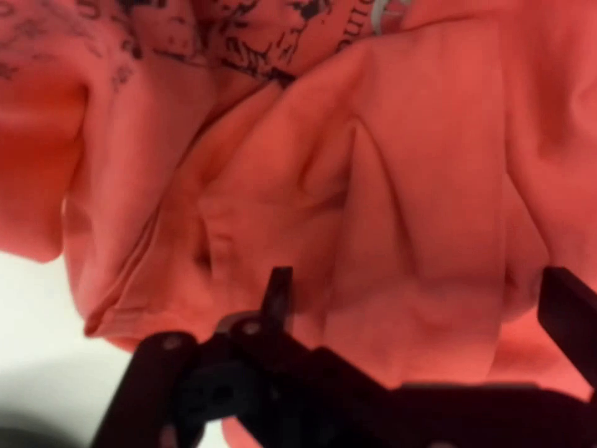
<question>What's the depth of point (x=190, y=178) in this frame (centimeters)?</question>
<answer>Roughly 16.7 cm.</answer>
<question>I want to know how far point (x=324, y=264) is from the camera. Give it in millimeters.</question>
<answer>Roughly 165 mm.</answer>
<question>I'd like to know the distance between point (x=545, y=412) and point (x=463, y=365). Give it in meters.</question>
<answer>Roughly 0.073 m.</answer>
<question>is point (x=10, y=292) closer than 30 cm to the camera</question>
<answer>Yes.</answer>
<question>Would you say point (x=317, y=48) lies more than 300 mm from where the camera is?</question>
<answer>No.</answer>
